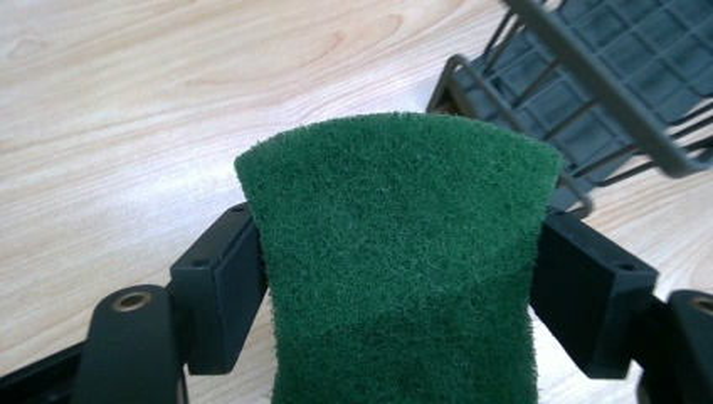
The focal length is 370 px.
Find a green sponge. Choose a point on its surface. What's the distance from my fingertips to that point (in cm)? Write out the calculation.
Where the fingertips would meet: pixel (387, 226), depth: about 11.4 cm
Green sponge: pixel (397, 197), depth: about 7.0 cm
Forward = object depth - fingertip depth = 7.0 - 11.4 = -4.4 cm
Right of the fingertips: about -0.2 cm
Down from the fingertips: about -0.8 cm
Straight-line distance = sqrt(forward^2 + right^2 + down^2) = sqrt((-4.4)^2 + (-0.2)^2 + (-0.8)^2) = 4.5 cm
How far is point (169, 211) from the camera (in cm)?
19.5
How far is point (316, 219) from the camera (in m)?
0.071
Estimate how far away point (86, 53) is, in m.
0.215
